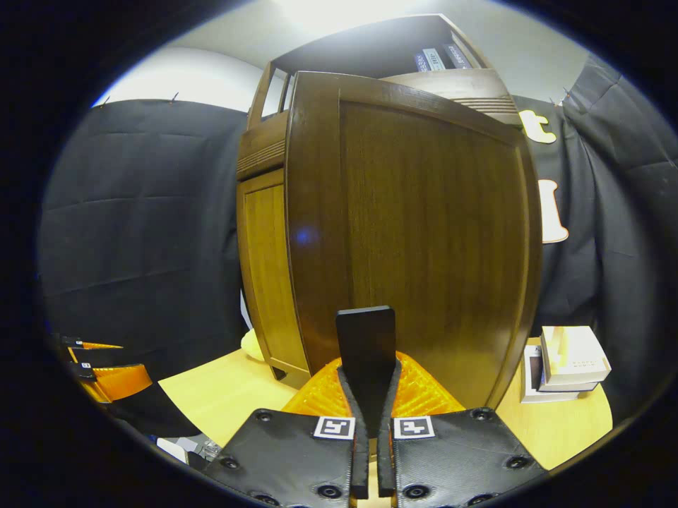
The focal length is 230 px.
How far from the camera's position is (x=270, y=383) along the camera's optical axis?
0.520m

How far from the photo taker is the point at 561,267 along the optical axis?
0.552 m

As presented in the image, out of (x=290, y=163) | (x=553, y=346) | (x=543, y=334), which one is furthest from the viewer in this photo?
(x=543, y=334)

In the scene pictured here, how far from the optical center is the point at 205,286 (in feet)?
3.024

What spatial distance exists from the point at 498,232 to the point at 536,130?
3.380ft

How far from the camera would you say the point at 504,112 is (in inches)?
7.04

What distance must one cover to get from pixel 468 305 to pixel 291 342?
1.243 ft

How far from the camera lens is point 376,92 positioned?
0.142 metres

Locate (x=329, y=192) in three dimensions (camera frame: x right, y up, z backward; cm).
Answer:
(-0.7, 4.6, -14.7)

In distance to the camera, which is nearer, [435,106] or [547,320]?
[435,106]

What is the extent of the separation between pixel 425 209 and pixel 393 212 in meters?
0.029

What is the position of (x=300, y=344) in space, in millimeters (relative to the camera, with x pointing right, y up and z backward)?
(-85, -210, -429)

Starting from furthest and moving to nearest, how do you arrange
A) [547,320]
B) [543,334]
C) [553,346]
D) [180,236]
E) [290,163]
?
[180,236], [547,320], [543,334], [553,346], [290,163]

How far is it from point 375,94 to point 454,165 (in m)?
0.100

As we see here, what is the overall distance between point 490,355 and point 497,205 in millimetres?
204

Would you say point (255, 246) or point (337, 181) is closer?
point (337, 181)

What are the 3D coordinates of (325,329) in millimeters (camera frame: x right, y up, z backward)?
(-11, -61, -155)

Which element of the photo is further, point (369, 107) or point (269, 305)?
point (269, 305)

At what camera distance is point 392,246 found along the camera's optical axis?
164 millimetres

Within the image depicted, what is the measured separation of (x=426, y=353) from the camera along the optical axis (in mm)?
184

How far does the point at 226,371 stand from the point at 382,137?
0.784 meters

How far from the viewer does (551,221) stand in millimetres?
576

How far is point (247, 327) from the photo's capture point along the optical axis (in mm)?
1080
